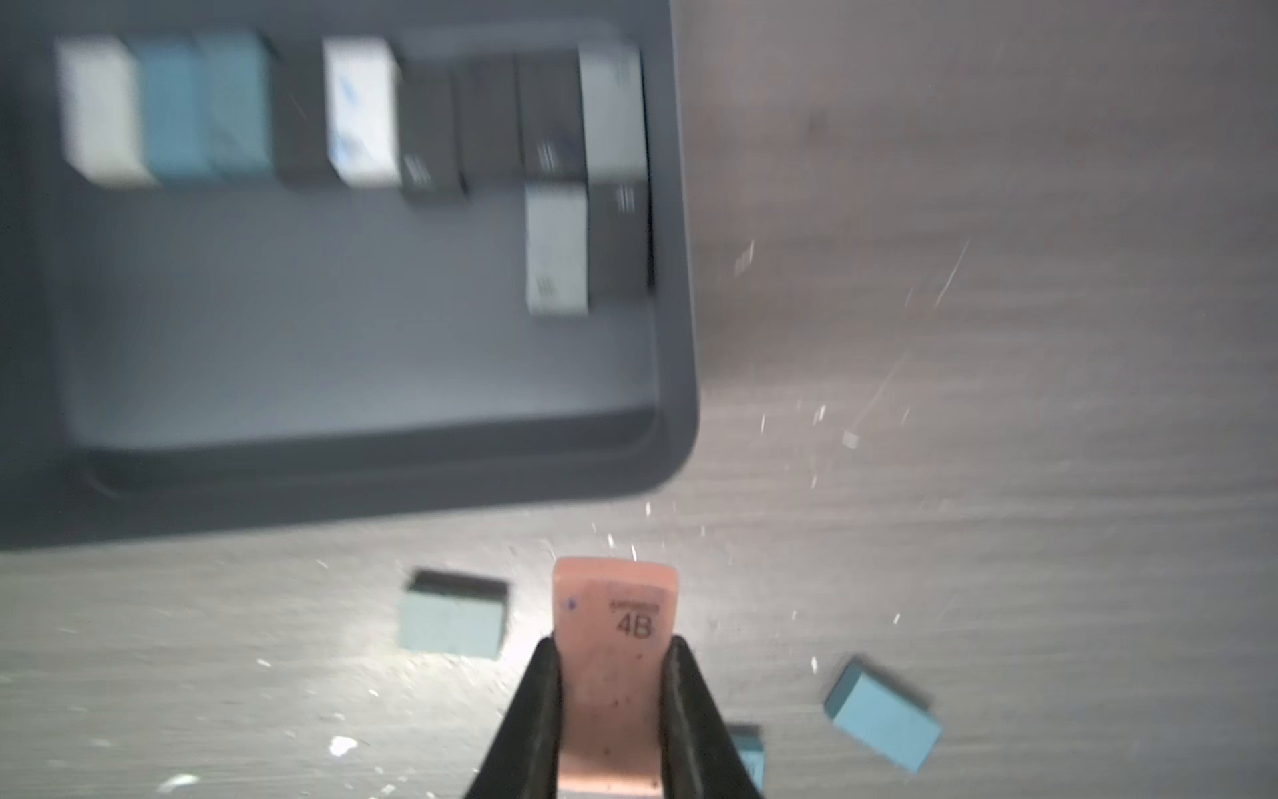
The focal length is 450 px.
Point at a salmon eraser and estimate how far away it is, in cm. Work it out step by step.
Pixel: (614, 597)
Endpoints: (561, 673), (660, 679)
Span in the image = √((660 - 561)² + (679 - 673)²) = 99 px
Physical span ≈ 1.9 cm
Depth = focal length · physical span / span in the image = 450 · 1.9 / 99 = 8.6 cm
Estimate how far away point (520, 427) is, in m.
0.19
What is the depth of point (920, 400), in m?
0.20
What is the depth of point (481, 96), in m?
0.18
